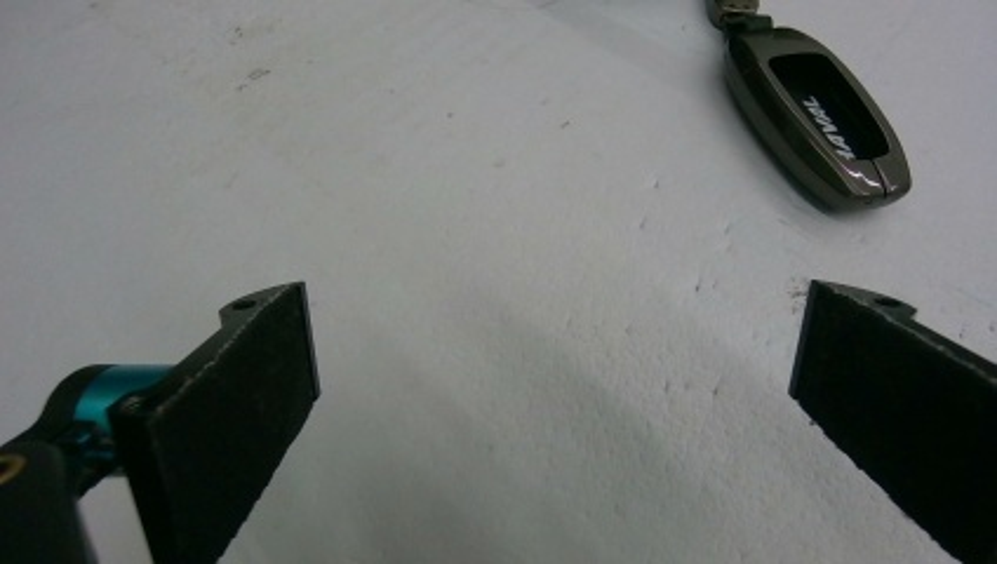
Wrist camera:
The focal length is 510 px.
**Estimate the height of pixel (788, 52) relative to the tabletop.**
Its height is 2 centimetres.

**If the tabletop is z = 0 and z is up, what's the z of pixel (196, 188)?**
Its height is 0 centimetres.

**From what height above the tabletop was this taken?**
The camera is at 13 centimetres.

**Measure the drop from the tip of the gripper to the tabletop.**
The drop is 4 centimetres.

